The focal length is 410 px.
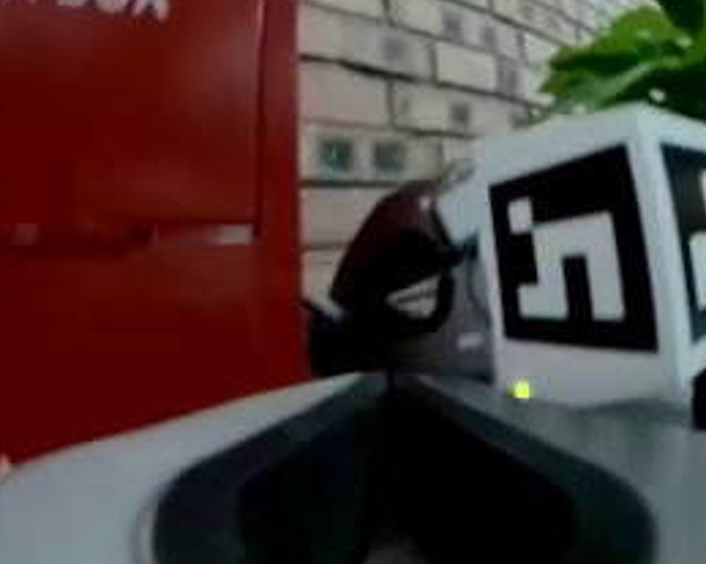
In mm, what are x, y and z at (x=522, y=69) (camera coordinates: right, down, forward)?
(248, -300, 511)

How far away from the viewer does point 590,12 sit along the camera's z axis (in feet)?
2.013

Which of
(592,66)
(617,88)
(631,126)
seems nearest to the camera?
(631,126)

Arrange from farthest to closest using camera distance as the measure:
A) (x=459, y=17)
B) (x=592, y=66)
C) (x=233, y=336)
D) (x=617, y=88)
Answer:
(x=459, y=17), (x=592, y=66), (x=617, y=88), (x=233, y=336)

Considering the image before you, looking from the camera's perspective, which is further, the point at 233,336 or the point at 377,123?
the point at 377,123

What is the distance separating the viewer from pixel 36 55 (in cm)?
10.0

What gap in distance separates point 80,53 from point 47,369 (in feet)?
0.339

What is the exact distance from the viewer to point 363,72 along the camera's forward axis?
0.382m

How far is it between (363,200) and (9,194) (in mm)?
324

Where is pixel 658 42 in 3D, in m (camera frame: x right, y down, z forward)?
(0.306, -0.221, 0.299)

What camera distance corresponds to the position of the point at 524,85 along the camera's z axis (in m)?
0.519

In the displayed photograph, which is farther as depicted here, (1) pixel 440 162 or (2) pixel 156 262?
(1) pixel 440 162

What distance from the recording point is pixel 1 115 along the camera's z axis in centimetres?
9.9

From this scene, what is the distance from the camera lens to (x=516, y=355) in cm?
12.1

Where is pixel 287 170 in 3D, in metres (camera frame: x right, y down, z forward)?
(-0.026, -0.043, 0.154)

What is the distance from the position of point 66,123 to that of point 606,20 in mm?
958

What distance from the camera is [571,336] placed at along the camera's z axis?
0.347ft

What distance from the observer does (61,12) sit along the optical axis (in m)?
0.100

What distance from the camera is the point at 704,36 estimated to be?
191 millimetres

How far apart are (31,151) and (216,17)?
8.1 cm

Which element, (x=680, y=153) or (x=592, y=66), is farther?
(x=592, y=66)

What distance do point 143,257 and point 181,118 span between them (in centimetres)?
5.0

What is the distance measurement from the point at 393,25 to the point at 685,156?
39.4 centimetres
